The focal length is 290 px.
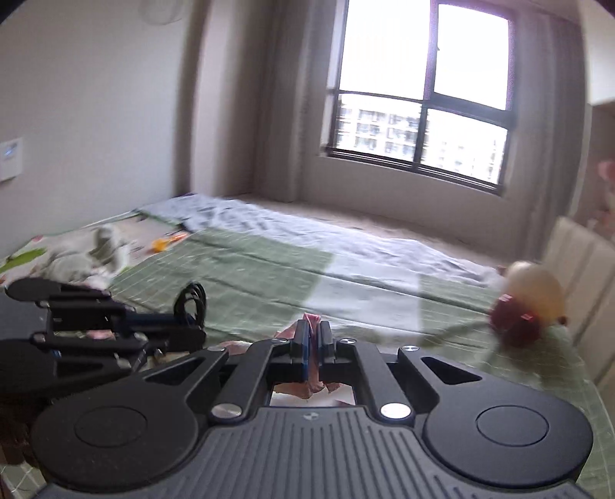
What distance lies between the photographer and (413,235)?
171.2cm

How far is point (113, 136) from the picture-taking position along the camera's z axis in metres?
1.124

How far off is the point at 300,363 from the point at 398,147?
2097mm

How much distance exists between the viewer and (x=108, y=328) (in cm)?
15.0

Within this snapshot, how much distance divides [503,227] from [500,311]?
1392mm

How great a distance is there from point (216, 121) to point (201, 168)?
0.344 meters

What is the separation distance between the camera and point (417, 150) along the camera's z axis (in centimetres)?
184.4

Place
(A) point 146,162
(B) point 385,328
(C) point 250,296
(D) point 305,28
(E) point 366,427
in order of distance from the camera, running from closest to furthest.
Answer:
(E) point 366,427 → (B) point 385,328 → (C) point 250,296 → (A) point 146,162 → (D) point 305,28

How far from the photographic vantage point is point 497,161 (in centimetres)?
161.9

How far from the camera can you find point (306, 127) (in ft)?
6.677

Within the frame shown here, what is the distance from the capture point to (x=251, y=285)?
755 millimetres

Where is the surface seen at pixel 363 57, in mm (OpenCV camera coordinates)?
(392, -1547, 1759)

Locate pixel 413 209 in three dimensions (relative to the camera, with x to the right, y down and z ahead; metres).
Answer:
(0.718, -0.366, 1.938)

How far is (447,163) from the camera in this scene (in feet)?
5.857

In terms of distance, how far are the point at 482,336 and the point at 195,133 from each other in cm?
178.2

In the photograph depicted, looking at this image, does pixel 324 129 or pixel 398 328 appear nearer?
pixel 398 328

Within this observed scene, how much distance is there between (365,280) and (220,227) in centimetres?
63.8

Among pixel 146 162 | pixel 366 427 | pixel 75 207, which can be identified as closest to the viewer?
pixel 366 427

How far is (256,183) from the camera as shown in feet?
7.365

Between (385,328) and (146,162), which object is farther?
(146,162)

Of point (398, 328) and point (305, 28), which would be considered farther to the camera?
point (305, 28)

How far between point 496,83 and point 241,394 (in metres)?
2.295

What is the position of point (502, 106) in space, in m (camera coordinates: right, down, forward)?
(1.344, -1.085, 1.469)
